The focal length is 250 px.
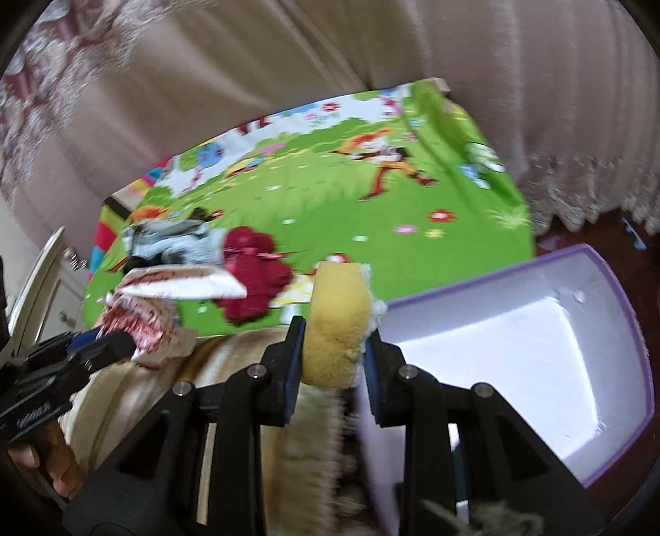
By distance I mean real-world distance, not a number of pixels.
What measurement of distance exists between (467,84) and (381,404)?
70.8 centimetres

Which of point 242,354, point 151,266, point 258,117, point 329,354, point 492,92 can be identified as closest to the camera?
point 329,354

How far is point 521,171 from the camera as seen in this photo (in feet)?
2.134

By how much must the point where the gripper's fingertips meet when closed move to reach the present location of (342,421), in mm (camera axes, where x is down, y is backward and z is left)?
(88, -34, -6)

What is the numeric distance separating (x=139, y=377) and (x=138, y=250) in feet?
0.716

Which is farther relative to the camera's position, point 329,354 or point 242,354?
point 242,354

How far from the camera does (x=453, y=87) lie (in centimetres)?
49.4

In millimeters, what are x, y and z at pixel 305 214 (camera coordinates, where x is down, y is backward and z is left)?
(-62, -372, 40)

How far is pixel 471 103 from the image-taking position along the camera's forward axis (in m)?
0.507

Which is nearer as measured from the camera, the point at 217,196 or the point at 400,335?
the point at 400,335

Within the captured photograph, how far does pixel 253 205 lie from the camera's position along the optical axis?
43.7 cm

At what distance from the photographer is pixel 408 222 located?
0.307 m

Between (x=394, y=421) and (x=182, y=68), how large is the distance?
30.63 inches

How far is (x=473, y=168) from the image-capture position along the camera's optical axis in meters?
0.326

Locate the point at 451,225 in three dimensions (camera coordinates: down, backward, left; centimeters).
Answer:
(-3.8, -28.4, -14.3)

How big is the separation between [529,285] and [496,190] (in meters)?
0.138

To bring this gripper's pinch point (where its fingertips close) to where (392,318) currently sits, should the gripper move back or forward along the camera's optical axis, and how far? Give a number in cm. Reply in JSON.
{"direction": "forward", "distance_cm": 12.1}

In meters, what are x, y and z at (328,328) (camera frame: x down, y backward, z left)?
(0.029, -0.098, 0.002)

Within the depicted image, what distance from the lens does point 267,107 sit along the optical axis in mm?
624

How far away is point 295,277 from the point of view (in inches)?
11.60

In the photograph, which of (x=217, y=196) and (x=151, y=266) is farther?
(x=217, y=196)

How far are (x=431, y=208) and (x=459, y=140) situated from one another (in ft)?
0.477

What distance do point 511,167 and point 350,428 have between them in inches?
33.48

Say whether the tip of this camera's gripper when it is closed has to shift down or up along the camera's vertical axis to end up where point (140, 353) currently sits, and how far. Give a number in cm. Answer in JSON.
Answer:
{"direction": "down", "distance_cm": 2.5}

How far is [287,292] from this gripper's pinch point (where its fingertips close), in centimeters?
16.3

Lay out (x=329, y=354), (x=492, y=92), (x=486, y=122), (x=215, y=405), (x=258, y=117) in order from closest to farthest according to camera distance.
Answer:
(x=215, y=405) → (x=329, y=354) → (x=492, y=92) → (x=486, y=122) → (x=258, y=117)

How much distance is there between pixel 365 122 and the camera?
22.17 inches
